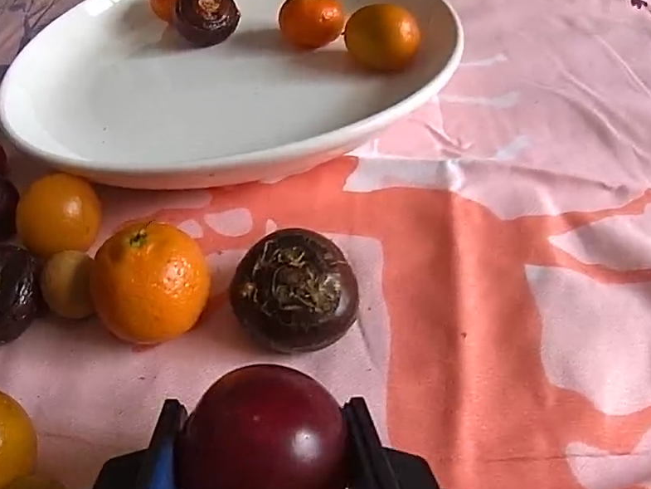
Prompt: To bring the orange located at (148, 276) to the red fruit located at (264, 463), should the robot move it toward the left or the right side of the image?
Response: right

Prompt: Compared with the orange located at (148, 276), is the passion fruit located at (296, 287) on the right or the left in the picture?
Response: right

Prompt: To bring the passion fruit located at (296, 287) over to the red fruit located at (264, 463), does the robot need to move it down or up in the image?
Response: down

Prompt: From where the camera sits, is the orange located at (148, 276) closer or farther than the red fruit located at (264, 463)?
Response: farther

